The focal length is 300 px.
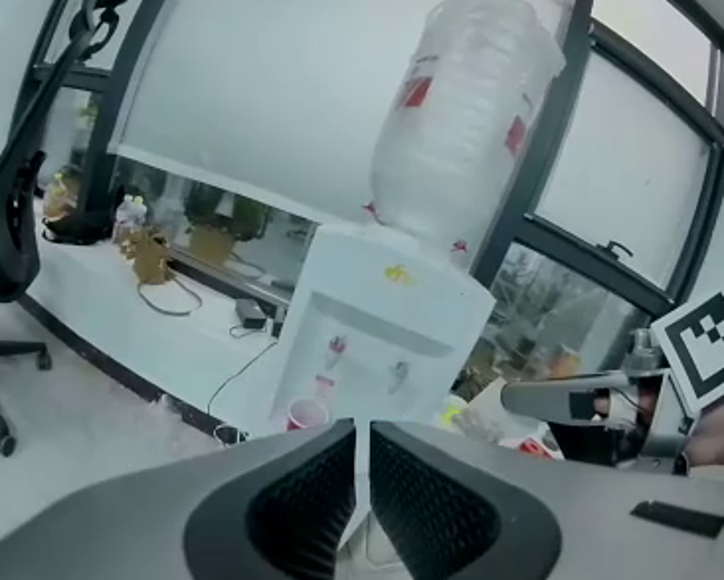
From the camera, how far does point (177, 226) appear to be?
116.3 centimetres

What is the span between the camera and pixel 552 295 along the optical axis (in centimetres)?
107.5

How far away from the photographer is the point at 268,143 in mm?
1019

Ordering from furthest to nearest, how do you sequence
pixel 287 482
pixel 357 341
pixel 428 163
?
pixel 357 341
pixel 428 163
pixel 287 482

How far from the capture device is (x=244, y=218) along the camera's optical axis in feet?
3.704

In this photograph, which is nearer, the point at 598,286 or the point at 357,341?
the point at 357,341

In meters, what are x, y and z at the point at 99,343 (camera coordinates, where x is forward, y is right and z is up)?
(0.900, -0.980, -0.205)

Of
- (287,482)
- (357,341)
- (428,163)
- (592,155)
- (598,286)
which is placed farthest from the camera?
(598,286)

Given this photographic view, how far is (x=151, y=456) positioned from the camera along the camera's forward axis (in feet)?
2.469

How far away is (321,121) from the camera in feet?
3.217

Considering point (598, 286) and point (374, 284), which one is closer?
point (374, 284)

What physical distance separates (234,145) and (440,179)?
3.039 feet

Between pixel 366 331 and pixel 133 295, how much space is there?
831mm

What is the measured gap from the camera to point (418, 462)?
7.8cm

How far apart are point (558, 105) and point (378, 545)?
4.766 ft

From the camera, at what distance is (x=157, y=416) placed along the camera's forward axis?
34.65 inches

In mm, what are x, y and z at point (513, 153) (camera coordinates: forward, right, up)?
(459, 262, 235)

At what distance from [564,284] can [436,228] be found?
2.890ft

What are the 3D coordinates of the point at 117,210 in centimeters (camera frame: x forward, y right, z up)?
(101.1, -101.1, 32.5)

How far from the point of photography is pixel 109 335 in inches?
34.79

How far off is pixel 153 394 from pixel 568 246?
1.591 meters

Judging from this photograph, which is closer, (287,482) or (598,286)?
(287,482)

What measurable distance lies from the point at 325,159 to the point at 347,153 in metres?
0.081
